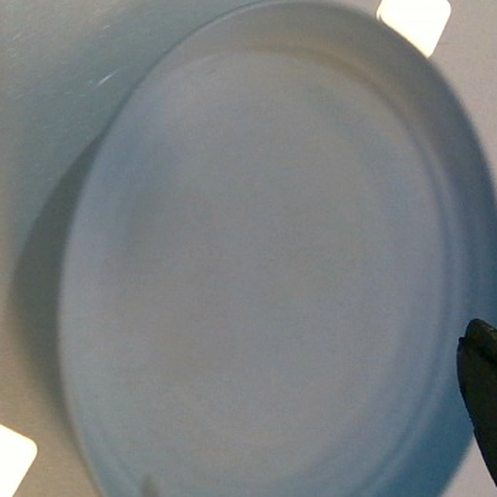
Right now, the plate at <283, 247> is 110 mm from the gripper tips.
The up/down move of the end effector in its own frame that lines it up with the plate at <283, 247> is 45 mm down.
